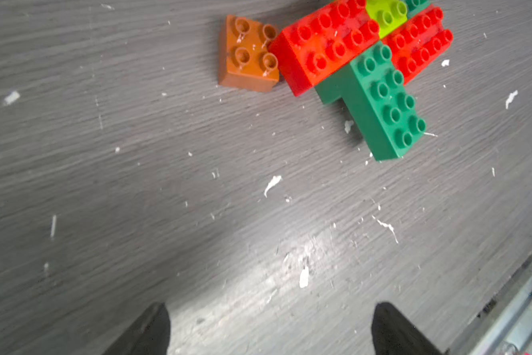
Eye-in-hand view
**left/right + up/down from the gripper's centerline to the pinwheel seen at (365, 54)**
To aim the arm at the pinwheel seen at (365, 54), jog it 0.059 m right and 0.072 m up.

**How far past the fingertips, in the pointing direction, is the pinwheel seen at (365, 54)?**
Along the gripper's pointing direction, the pinwheel seen at (365, 54) lies ahead of the fingertips by 0.109 m.

